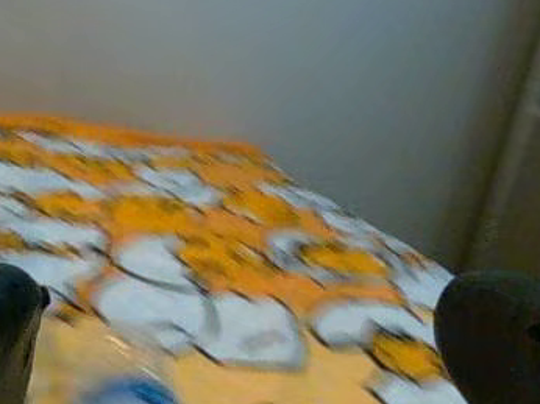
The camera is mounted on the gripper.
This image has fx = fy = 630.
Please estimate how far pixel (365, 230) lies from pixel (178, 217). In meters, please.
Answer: 0.281 metres.
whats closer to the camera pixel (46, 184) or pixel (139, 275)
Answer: Pixel (139, 275).
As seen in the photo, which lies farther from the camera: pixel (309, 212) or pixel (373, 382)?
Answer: Pixel (309, 212).
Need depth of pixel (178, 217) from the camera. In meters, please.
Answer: 0.827 metres.
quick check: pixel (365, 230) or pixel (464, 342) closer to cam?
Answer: Pixel (464, 342).
